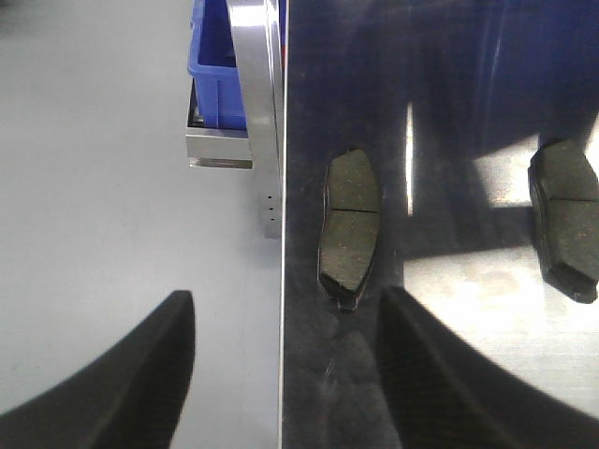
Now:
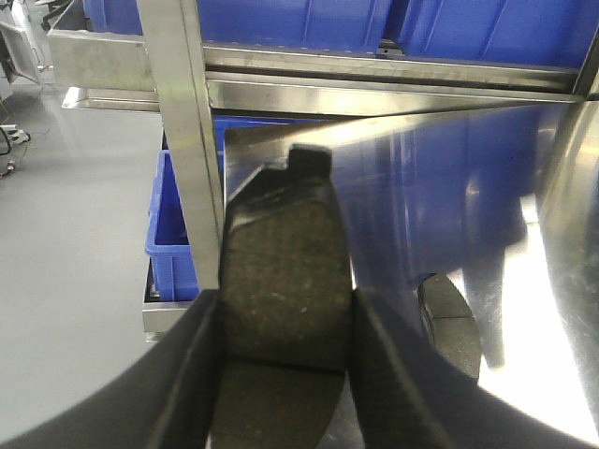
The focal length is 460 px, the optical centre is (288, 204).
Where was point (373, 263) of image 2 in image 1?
[477, 117]
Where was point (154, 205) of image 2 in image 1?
[198, 15]
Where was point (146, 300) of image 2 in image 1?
[189, 124]
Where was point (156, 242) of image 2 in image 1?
[200, 61]
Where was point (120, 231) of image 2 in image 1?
[160, 43]
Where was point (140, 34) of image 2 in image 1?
out of view
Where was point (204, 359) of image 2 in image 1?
on the gripper
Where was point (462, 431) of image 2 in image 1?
on the gripper
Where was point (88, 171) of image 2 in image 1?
out of view
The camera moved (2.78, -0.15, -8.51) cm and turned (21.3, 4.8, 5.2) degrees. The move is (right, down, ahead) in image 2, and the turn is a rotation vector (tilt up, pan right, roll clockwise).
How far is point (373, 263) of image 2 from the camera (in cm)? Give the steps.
Match in image 1: (477, 117)
Lens distortion: small
Corrected for the turn = (477, 117) rotated by (-21.3, -4.8, -5.2) degrees = (431, 275)
Shift in x = 431 − 373 = 58 px
Pixels from centre = 431 − 288 = 143 px
Depth = (focal length × move right − pixels from centre × move ahead) / shift = (460 × 2.78 − 143 × (-8.51)) / 58 = (1278.8 − (-1216.93)) / 58 = 2495.73 / 58 = 43.0 cm
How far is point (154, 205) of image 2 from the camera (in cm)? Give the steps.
Match in image 1: (198, 15)
Lens distortion: small
Corrected for the turn = (198, 15) rotated by (-21.3, -4.8, -5.2) degrees = (157, 204)
Shift in x = 157 − 154 = 3 px, too small to triangulate
Depth ≈ 95.7 cm
